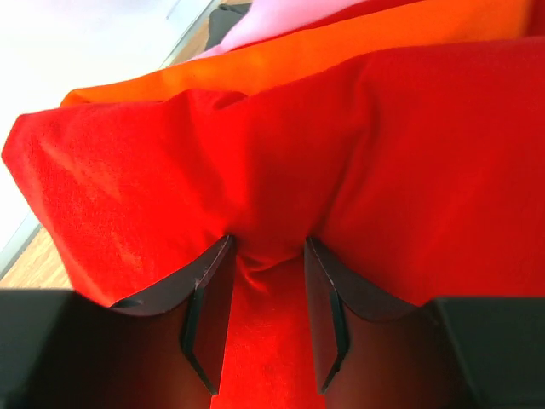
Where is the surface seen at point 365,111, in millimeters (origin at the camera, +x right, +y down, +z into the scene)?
(34, -34, 122)

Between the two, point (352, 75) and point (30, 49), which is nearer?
point (352, 75)

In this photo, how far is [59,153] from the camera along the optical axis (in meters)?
0.16

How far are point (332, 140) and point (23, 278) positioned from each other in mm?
549

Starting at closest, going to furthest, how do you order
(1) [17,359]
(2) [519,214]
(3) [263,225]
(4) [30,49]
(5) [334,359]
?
1. (1) [17,359]
2. (5) [334,359]
3. (2) [519,214]
4. (3) [263,225]
5. (4) [30,49]

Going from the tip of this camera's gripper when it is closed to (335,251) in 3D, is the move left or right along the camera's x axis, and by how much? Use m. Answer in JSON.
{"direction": "right", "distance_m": 0.027}

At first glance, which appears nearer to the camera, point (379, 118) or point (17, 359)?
point (17, 359)

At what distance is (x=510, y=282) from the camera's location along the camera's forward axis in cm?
10.7

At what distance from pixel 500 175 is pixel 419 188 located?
25 millimetres

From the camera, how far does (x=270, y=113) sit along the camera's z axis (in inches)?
5.11

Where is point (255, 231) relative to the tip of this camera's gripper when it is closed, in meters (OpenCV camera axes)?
(-0.005, -0.007, -0.013)

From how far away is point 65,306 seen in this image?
1.36 inches

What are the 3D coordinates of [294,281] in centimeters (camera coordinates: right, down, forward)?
(0.9, 3.3, 14.1)

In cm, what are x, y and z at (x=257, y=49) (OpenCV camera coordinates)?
(-0.7, -7.1, 15.2)

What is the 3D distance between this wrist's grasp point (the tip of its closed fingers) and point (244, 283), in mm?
20

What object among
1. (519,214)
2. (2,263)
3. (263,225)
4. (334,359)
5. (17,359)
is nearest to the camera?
(17,359)

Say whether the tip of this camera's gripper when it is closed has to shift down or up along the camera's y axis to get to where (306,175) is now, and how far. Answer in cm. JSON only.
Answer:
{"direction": "up", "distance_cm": 2.9}

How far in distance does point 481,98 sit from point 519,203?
36mm

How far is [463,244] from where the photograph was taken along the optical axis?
0.11 metres

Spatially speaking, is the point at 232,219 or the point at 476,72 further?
the point at 232,219

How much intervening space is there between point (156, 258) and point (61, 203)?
0.06 meters

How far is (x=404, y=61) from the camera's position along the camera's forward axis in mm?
117

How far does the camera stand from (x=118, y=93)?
0.588 ft

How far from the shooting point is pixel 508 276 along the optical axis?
107 millimetres

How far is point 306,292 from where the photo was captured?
133mm

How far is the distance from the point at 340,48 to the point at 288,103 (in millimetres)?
37

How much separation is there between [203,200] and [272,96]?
0.05 m
